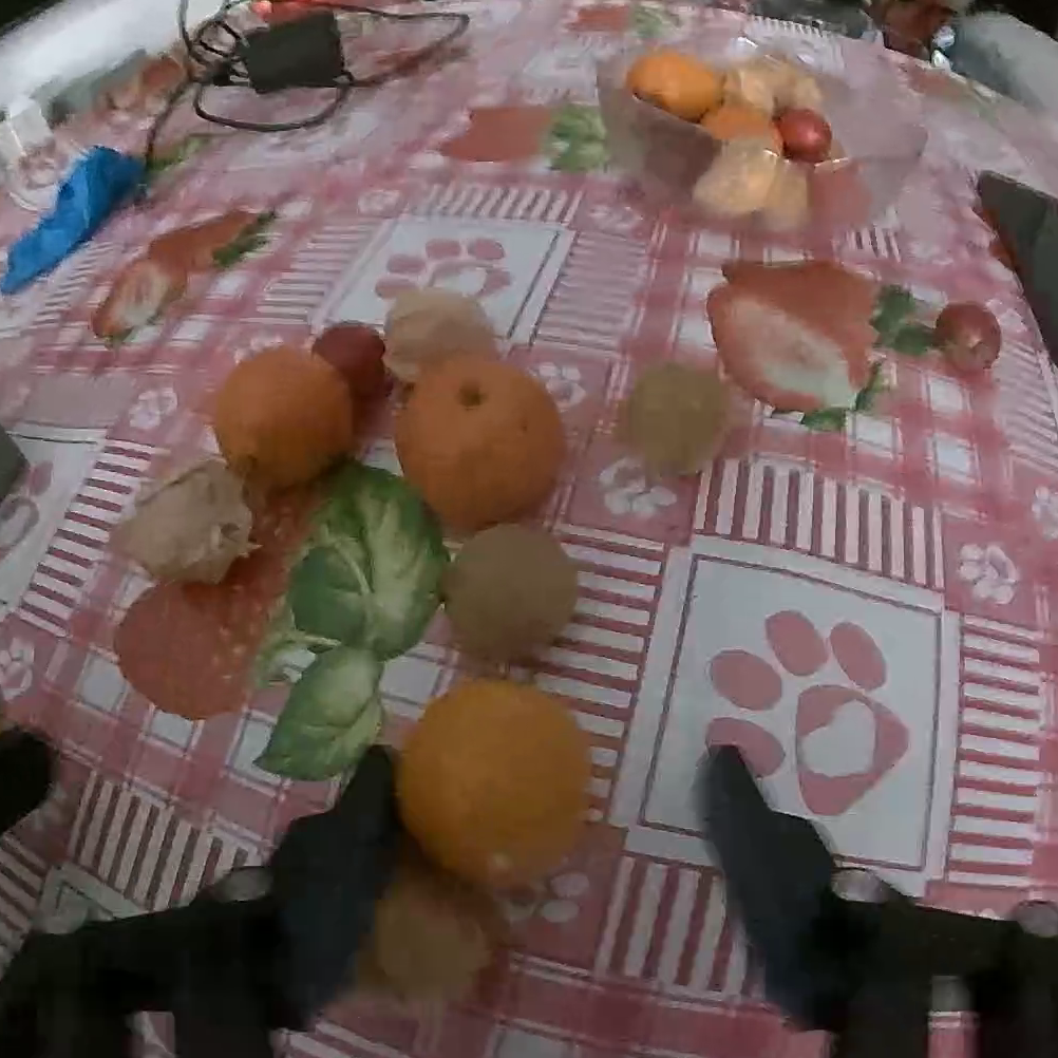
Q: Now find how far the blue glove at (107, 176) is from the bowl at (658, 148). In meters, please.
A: 0.301 meters
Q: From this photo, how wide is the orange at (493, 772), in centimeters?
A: 3.1 centimeters
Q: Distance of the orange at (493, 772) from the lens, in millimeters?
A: 96 millimeters
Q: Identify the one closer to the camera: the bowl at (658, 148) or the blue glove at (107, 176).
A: the bowl
